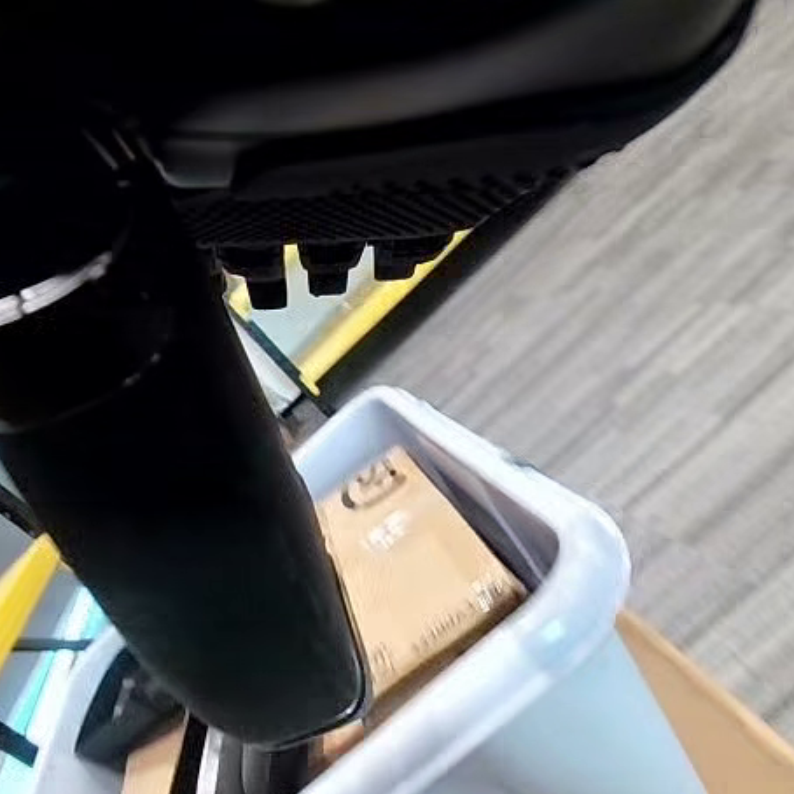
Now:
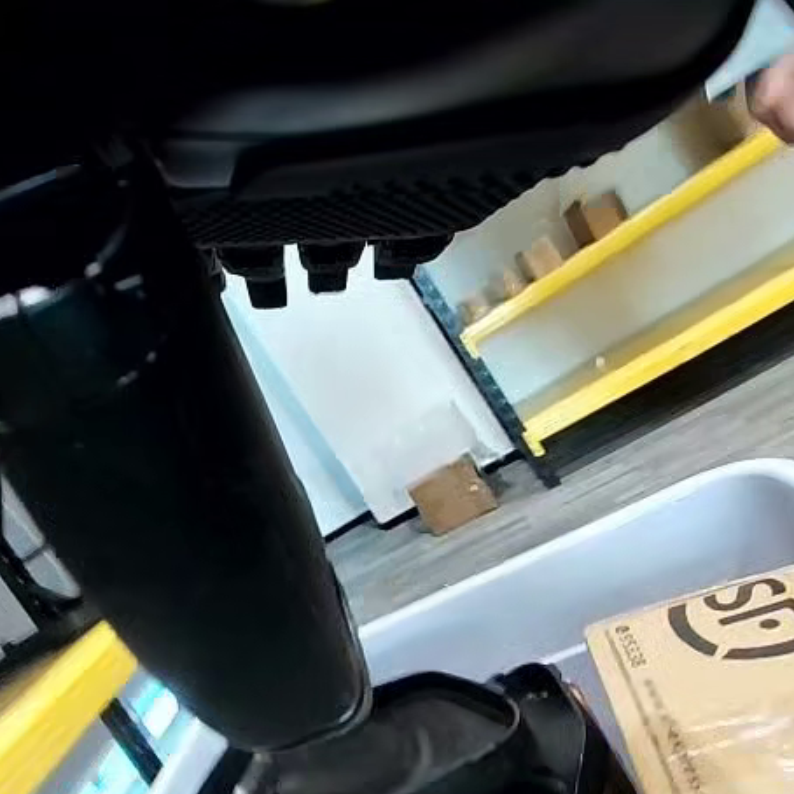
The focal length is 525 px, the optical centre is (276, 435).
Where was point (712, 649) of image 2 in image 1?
[355, 505]
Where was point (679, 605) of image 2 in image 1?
[346, 487]
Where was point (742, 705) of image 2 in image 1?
[363, 530]
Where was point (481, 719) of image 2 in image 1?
hidden
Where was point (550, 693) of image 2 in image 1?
hidden
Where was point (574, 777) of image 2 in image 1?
hidden
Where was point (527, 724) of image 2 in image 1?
hidden
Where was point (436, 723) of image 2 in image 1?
hidden
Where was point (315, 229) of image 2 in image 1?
on the gripper
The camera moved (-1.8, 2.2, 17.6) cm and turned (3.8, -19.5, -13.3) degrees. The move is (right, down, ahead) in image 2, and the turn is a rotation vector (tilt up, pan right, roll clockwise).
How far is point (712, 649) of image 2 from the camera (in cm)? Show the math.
Match in image 1: (355, 505)
Lens distortion: small
Without the rotation = (355, 505) rotated by (-3.8, 19.5, 13.3) degrees = (530, 592)
Shift in x = 530 − 712 = -182 px
Pixels from centre = 530 − 276 = 254 px
Depth = (focal length × move right − pixels from centre × move ahead) ÷ shift = (525 × (-1.8) − 254 × 17.6) ÷ (-182) = (-945 − 4470.4) ÷ (-182) = -5415.4 ÷ (-182) = 29.8 cm
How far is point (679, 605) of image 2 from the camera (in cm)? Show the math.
Match in image 1: (346, 487)
Lens distortion: small
Without the rotation = (346, 487) rotated by (-3.8, 19.5, 13.3) degrees = (524, 569)
Shift in x = 524 − 679 = -155 px
Pixels from centre = 524 − 276 = 248 px
Depth = (focal length × move right − pixels from centre × move ahead) ÷ shift = (525 × (-1.8) − 248 × 17.6) ÷ (-155) = (-945 − 4364.8) ÷ (-155) = -5309.8 ÷ (-155) = 34.3 cm
